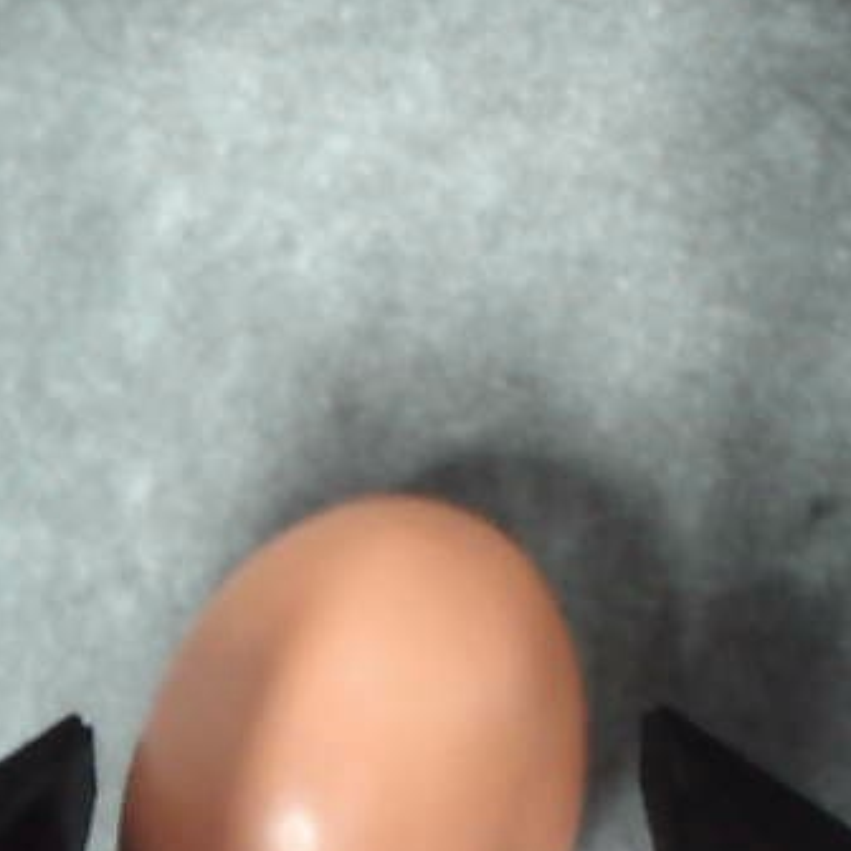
Prompt: how far is the hand from the egg at the finger tips
Use a full sentence.
Response: From the fingertips, the distance to the egg comes to 2.5 cm.

